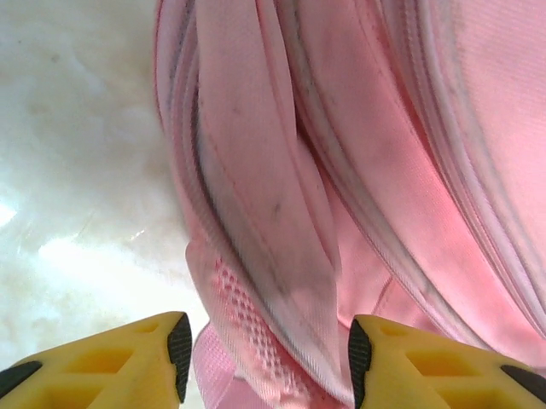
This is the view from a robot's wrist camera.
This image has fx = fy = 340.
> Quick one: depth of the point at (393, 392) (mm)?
Looks like 64 millimeters.
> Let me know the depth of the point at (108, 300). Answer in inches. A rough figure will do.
It's 6 inches away.
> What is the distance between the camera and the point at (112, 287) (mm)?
It's about 141 millimeters away.
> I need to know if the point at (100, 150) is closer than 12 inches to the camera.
Yes.
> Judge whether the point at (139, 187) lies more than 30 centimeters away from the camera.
No.
